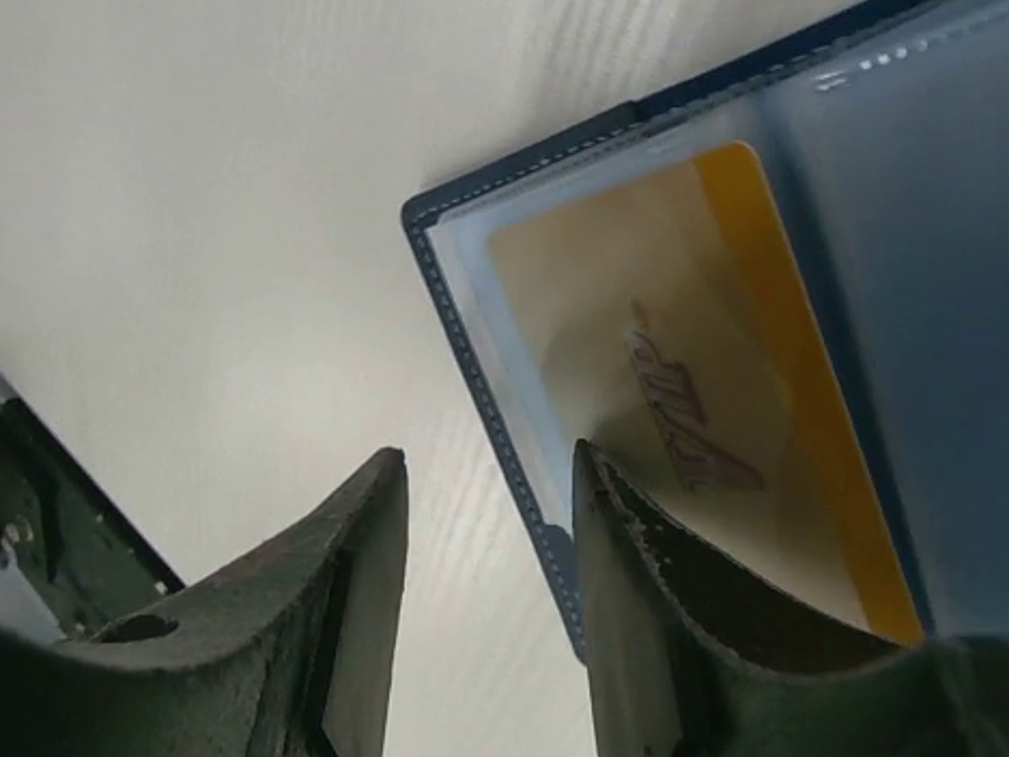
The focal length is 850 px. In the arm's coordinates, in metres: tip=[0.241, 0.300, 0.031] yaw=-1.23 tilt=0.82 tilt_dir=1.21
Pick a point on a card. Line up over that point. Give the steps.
Card: at (655, 291)
Where the gripper would land: (536, 439)
Error right in the picture ≈ 0.027 m
Error up in the picture ≈ 0.036 m
Picture right, in the arm's axes = (cos(yaw), sin(yaw)) = (cos(-1.23), sin(-1.23)) = (0.334, -0.942)
Picture up, in the arm's axes = (-sin(yaw), cos(yaw)) = (0.942, 0.334)
Move = error right × picture right + error up × picture up = 0.027 × (0.334, -0.942) + 0.036 × (0.942, 0.334) = (0.043, -0.013) m
New position = tip + move = (0.241, 0.300) + (0.043, -0.013) = (0.284, 0.287) m
Length of the move = √(0.043² + (-0.013)²) = 0.045 m
Already lined up (within 0.02 m)? 0.045 ≥ 0.02, so no
